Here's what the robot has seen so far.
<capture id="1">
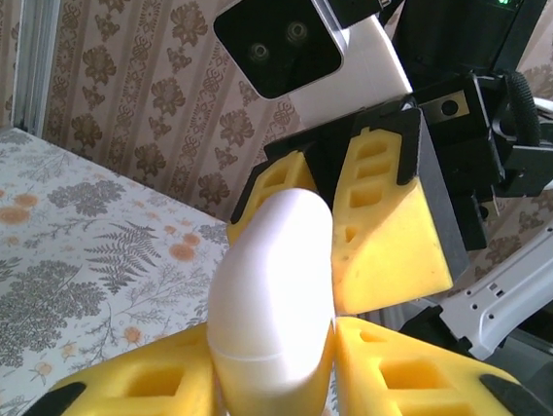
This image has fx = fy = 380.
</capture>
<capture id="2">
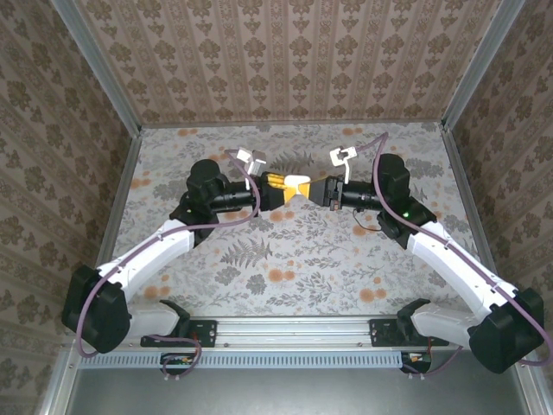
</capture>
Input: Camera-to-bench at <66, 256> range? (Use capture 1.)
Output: 0.496 m
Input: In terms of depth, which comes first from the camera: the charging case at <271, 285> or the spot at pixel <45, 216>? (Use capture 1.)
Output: The charging case at <271, 285>
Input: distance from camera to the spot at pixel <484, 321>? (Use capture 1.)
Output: 0.409 m
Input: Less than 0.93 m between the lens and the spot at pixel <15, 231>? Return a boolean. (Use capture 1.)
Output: True
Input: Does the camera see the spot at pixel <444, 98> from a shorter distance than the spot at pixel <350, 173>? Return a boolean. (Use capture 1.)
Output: False
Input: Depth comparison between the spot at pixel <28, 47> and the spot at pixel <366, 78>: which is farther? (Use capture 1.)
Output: The spot at pixel <28, 47>
